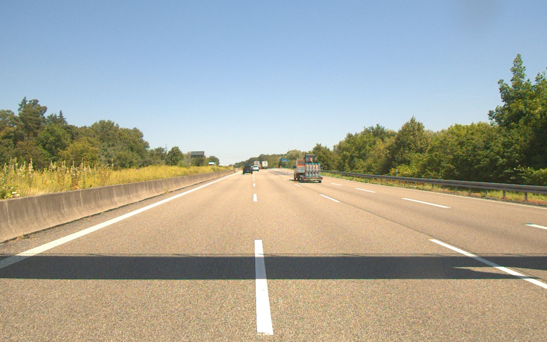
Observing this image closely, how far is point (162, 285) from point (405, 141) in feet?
174

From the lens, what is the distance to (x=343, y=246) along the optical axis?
986 centimetres

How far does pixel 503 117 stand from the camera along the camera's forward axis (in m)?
33.8

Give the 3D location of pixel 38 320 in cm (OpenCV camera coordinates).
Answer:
(-234, 141, 502)

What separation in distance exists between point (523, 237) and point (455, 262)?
13.1ft

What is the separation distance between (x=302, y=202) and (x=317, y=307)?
16167 mm

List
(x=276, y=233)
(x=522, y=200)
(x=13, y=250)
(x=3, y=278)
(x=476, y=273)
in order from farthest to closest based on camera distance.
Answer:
(x=522, y=200) → (x=276, y=233) → (x=13, y=250) → (x=476, y=273) → (x=3, y=278)

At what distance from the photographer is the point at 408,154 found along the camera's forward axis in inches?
2180

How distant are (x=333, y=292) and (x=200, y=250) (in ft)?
12.2

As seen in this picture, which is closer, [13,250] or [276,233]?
[13,250]

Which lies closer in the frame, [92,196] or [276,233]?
[276,233]

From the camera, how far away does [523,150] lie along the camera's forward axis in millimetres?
29092

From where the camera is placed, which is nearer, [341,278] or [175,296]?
[175,296]

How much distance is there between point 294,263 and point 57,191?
807cm

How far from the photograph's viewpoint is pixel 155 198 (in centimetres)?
2407

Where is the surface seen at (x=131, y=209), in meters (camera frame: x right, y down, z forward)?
(-4.99, 1.30, 17.66)

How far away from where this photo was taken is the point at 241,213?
16.8m

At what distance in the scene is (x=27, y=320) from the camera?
5010 millimetres

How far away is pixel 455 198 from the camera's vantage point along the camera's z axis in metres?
25.5

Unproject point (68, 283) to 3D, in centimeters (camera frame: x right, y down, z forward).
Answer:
(-267, 139, 657)

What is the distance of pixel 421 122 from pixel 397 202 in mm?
38134

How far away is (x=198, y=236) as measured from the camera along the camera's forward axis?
1118 centimetres

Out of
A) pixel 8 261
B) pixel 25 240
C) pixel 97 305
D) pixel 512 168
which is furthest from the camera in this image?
pixel 512 168
